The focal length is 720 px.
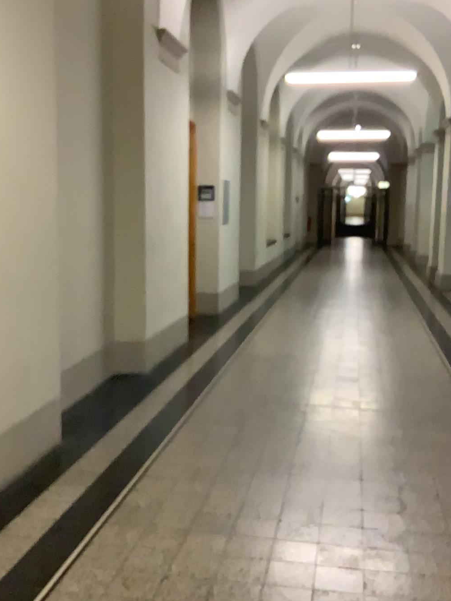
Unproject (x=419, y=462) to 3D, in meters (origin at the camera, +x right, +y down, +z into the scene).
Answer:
(1.15, 0.96, 4.29)

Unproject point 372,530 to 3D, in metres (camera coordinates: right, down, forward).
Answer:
(0.69, 1.07, 3.40)

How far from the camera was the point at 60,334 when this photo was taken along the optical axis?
463 cm

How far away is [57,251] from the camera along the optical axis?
449 centimetres

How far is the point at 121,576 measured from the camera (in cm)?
298

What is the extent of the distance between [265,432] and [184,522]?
1.41 meters

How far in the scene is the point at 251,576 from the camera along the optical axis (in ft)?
9.77

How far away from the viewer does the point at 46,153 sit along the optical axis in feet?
14.1

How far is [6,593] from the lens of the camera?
2.86 m

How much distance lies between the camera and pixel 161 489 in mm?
3841

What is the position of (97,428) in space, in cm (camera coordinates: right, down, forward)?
(-81, 82, 463)

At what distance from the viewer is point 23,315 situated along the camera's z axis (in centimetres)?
406

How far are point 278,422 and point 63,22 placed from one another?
295 centimetres

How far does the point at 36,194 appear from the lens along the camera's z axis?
164 inches
